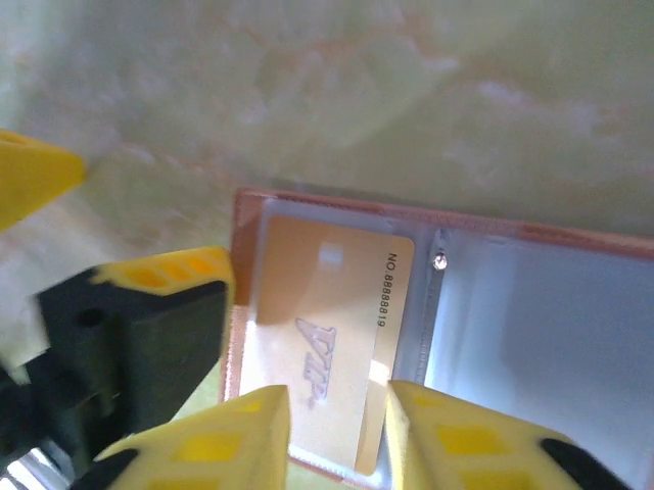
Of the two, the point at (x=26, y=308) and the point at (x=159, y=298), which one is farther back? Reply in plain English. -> Between the point at (x=26, y=308) and the point at (x=159, y=298), the one lying at greater depth is the point at (x=26, y=308).
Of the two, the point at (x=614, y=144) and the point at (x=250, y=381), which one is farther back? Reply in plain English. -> Between the point at (x=614, y=144) and the point at (x=250, y=381), the one lying at greater depth is the point at (x=250, y=381).
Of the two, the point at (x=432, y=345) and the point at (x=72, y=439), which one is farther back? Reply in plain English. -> Between the point at (x=432, y=345) and the point at (x=72, y=439), the one lying at greater depth is the point at (x=432, y=345).
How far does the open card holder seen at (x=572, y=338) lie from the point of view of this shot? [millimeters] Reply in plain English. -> From where the picture was taken, the open card holder seen at (x=572, y=338) is about 115 millimeters away.
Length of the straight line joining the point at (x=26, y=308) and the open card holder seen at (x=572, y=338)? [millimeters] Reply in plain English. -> Straight-line distance, the point at (x=26, y=308) to the open card holder seen at (x=572, y=338): 270 millimeters.
